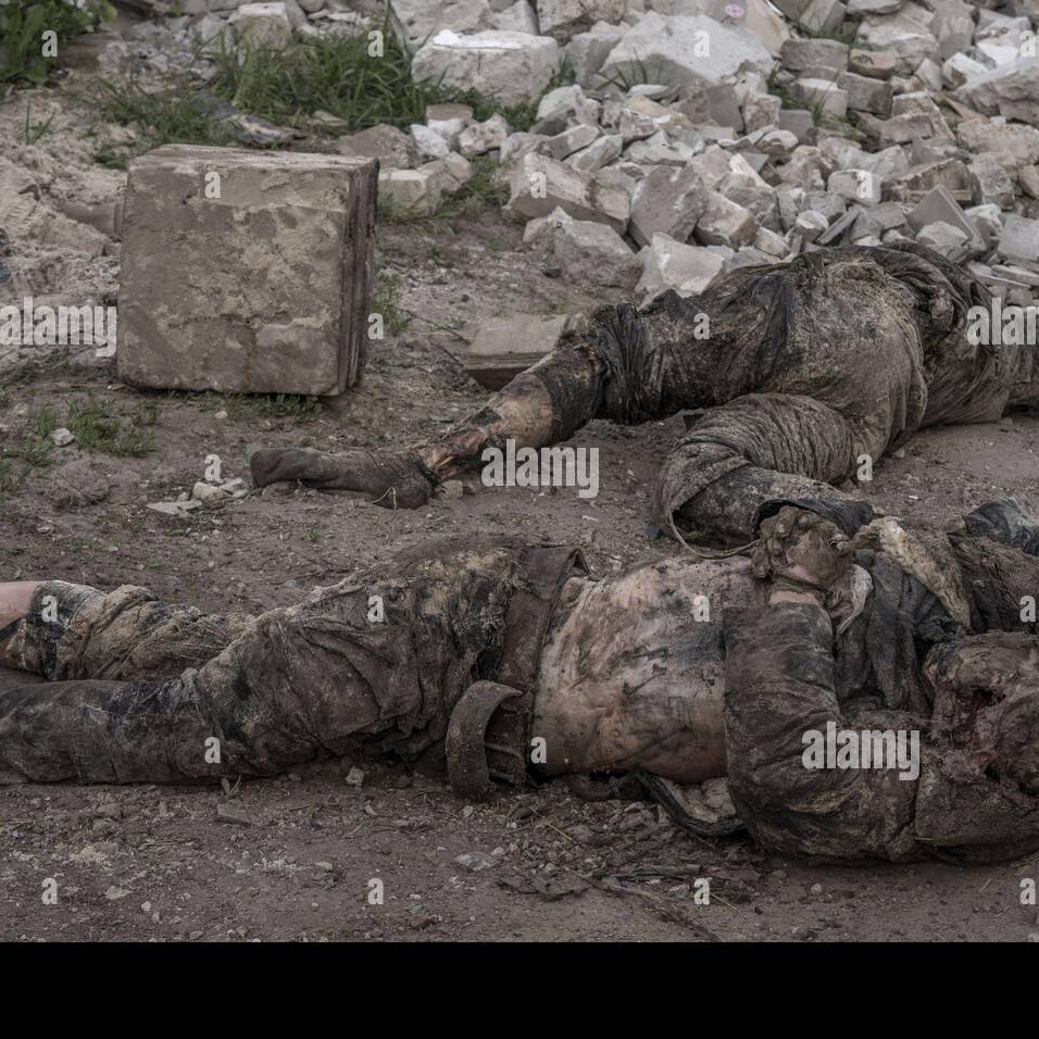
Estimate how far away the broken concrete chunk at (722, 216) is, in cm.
662.1
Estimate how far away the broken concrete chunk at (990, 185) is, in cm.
747.3
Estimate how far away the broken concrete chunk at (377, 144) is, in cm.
732.4
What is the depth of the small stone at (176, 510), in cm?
466.4
